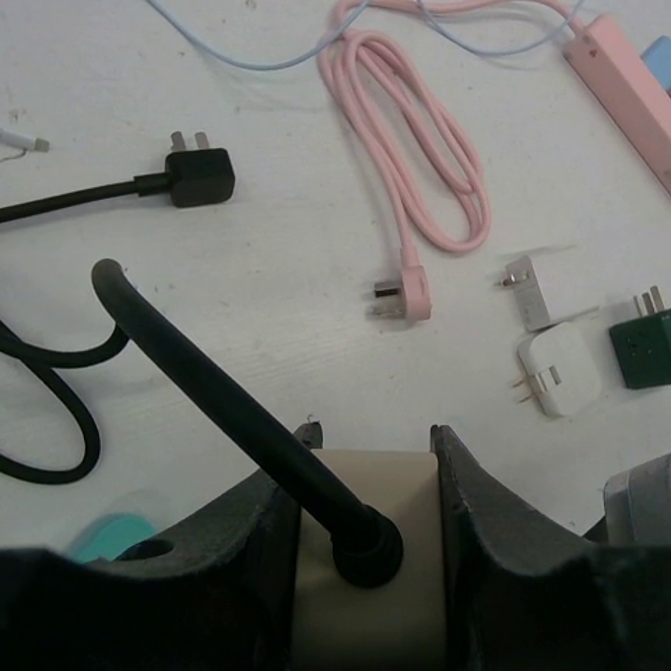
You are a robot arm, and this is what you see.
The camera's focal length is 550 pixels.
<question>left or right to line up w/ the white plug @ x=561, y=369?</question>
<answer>right</answer>
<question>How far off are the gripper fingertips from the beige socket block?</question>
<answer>6 cm</answer>
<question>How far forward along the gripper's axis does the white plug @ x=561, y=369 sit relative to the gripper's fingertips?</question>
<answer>18 cm</answer>
